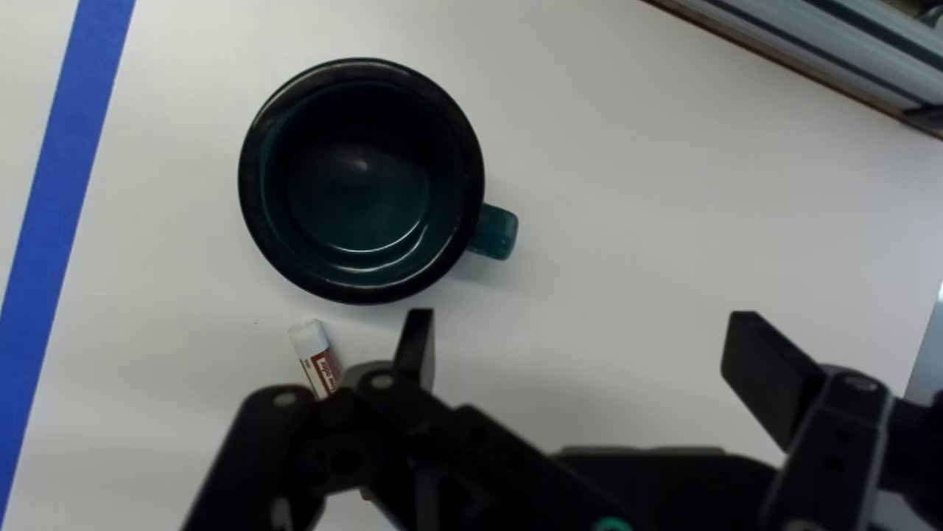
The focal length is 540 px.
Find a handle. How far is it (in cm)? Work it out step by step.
Location: (496, 231)
Edge pixels: (487, 256), (504, 209)
Size in pixels = sqrt((504 - 487)^2 + (256 - 209)^2) = 50 px
Real size ≈ 2.4 cm
Depth = focal length * real size / size in pixels = 540 * 2.4 / 50 = 25.9 cm
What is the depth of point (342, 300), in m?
0.241
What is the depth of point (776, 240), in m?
0.394
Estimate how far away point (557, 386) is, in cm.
36.8
